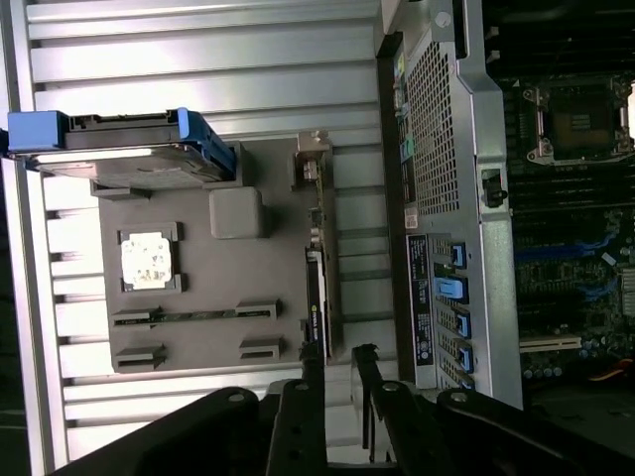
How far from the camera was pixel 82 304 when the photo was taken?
0.366 meters

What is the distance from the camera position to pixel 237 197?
8.71 inches

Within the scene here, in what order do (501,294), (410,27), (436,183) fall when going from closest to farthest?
1. (501,294)
2. (436,183)
3. (410,27)

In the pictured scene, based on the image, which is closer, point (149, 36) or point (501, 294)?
point (501, 294)

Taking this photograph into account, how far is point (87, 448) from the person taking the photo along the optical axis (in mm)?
371

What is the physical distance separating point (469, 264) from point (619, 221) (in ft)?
0.775

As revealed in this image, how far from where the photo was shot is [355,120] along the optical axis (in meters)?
0.366

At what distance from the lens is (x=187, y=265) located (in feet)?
1.180

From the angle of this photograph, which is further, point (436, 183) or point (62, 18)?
point (62, 18)

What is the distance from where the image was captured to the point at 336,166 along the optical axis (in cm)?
36.8

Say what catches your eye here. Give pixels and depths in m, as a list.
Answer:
- case (466, 198): 0.214 m
- tray (269, 269): 0.364 m
- gpu (316, 288): 0.288 m

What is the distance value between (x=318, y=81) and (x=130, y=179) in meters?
0.191

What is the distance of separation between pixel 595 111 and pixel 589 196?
0.077 meters

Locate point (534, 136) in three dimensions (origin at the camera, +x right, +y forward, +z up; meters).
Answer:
(0.196, 0.348, 0.096)

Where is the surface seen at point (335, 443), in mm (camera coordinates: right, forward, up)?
(19, 377, -195)

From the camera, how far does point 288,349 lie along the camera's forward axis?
1.193 feet

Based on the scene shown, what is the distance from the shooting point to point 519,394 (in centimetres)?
20.2

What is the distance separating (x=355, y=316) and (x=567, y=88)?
0.282 metres
